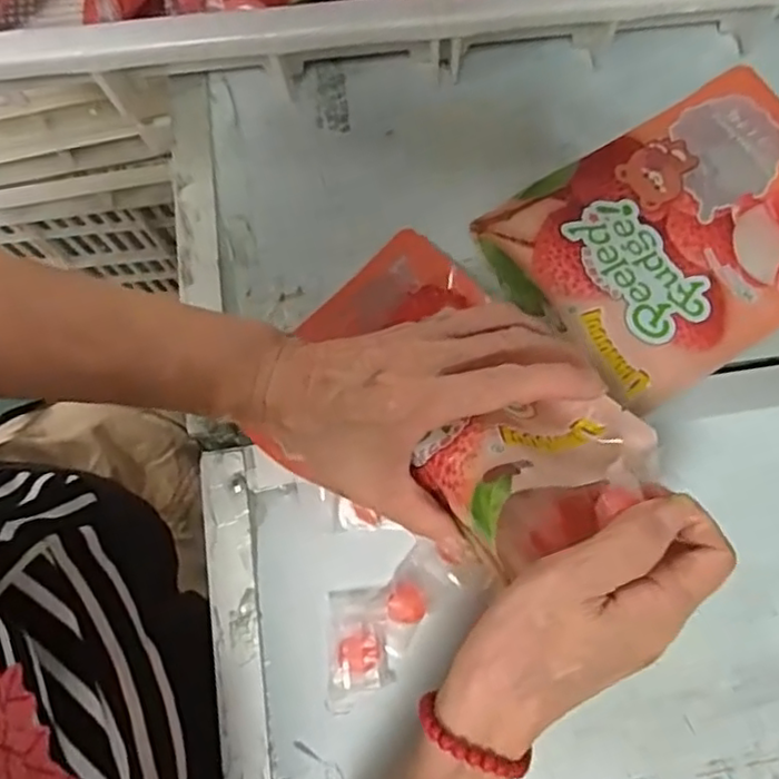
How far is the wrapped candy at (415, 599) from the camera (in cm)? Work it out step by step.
Opposite edges: (446, 562), (385, 650)
True size ≈ 5.7 cm
Size in pixels = √((446 - 385)² + (650 - 562)²) = 107 px
Focal length ≈ 690 px
Distance = focal length × true size / size in pixels = 690 × 5.7 / 107 = 36.8 cm
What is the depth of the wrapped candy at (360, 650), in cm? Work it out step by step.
Opposite edges: (347, 589), (346, 712)
True size ≈ 6.4 cm
Size in pixels = √((347 - 346)² + (712 - 589)²) = 123 px
Distance = focal length × true size / size in pixels = 690 × 6.4 / 123 = 35.9 cm
